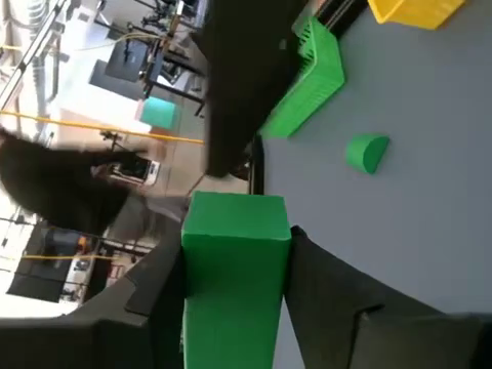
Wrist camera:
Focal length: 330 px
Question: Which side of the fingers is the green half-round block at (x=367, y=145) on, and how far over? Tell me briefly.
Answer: 138 millimetres right or so.

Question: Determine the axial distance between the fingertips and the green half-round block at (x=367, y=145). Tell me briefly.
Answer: 208 millimetres from the fingertips.

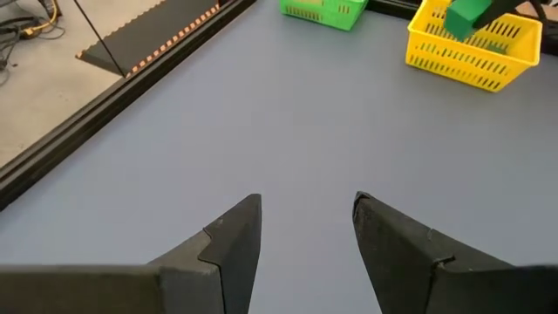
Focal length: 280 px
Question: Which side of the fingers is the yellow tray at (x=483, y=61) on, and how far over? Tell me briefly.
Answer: 239 millimetres right or so.

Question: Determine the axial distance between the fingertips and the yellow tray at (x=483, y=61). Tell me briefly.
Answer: 272 millimetres from the fingertips.

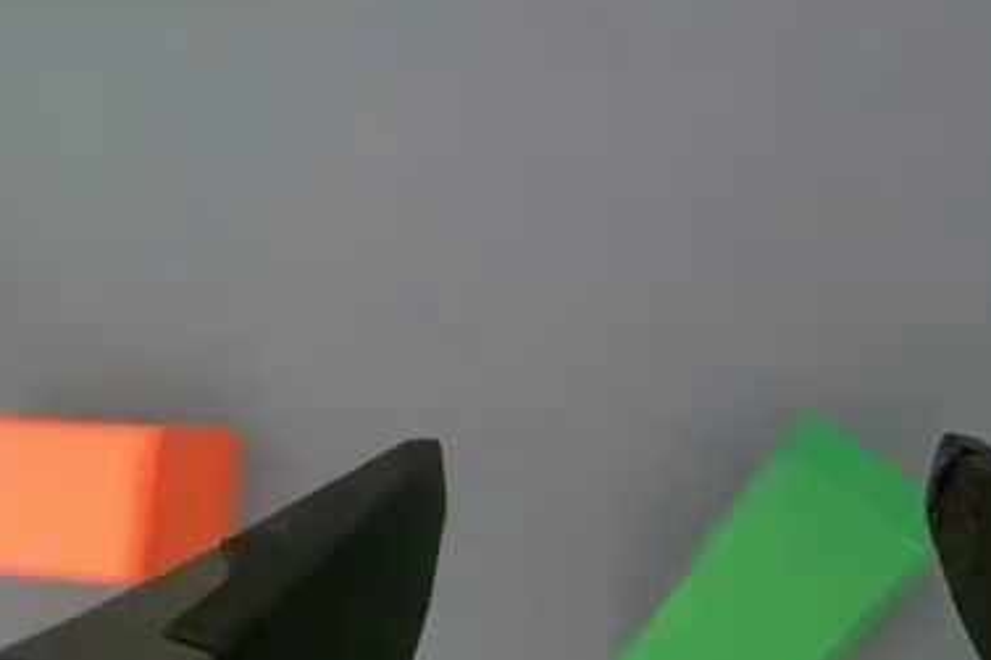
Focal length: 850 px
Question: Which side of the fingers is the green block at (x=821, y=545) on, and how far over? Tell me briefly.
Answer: 26 millimetres right or so.

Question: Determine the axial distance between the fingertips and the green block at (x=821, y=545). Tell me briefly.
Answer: 30 millimetres from the fingertips.

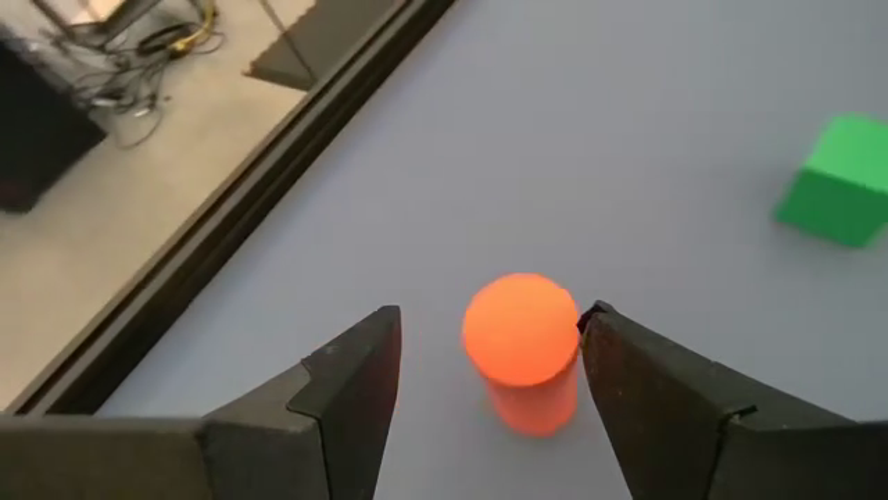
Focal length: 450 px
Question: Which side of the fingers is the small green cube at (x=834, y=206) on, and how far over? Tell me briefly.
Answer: 126 millimetres right or so.

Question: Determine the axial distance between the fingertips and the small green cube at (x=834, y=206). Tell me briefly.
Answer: 57 millimetres from the fingertips.

